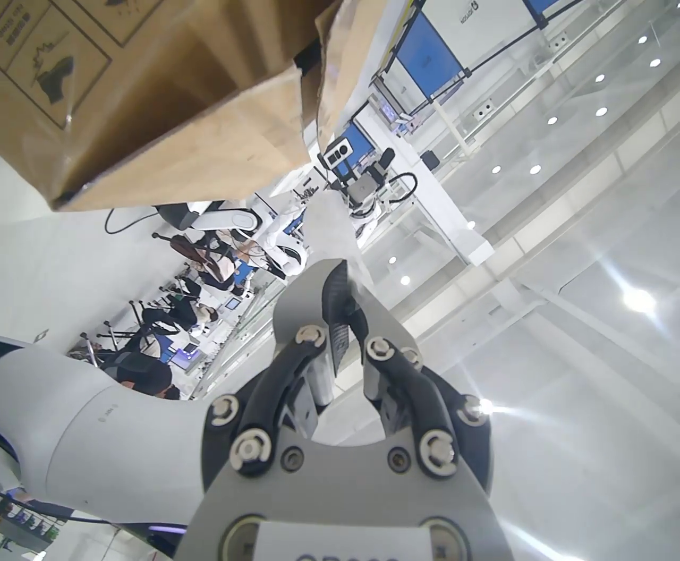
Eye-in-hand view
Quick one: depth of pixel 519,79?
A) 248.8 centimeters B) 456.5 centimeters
B
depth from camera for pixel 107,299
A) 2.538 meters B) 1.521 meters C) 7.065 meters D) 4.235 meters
A
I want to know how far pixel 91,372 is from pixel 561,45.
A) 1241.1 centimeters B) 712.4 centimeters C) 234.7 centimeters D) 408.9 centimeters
B
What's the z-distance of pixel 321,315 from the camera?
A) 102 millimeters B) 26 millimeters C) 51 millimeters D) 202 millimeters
A
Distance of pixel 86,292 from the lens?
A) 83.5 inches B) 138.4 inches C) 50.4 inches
A
